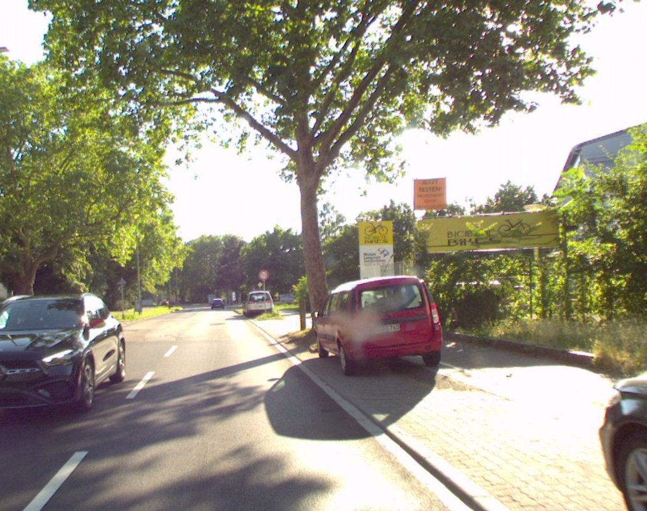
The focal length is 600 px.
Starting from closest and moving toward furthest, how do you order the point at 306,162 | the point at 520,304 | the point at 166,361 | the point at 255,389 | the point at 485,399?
the point at 485,399, the point at 255,389, the point at 166,361, the point at 306,162, the point at 520,304

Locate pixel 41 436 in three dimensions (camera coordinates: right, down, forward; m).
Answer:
(-3.09, 1.94, 6.00)

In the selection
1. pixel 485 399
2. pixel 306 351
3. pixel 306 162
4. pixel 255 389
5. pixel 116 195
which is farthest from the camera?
pixel 116 195

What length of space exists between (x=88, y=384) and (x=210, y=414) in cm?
176

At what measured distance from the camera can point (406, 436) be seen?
613 centimetres

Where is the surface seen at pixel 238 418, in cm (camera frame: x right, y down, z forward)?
(-105, 191, 697)

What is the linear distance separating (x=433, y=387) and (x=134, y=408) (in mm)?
4344

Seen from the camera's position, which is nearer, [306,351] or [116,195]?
[306,351]

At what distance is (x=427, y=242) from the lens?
19.6 metres

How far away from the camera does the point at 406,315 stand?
10.4 meters

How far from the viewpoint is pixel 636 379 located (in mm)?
3827

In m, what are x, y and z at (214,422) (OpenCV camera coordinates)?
(-1.31, 1.93, 6.84)

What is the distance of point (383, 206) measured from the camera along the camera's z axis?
232 ft

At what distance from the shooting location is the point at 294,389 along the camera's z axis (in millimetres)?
9238

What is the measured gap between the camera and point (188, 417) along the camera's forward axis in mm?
7009

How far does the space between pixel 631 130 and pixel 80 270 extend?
143ft

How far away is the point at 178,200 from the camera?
44.1m

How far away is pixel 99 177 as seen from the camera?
3987cm

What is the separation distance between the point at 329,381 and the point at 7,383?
512cm

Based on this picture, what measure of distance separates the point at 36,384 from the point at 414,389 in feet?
17.4

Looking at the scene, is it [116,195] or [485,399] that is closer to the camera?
[485,399]

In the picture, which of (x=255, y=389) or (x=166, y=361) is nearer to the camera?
(x=255, y=389)

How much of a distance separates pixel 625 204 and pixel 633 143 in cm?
182
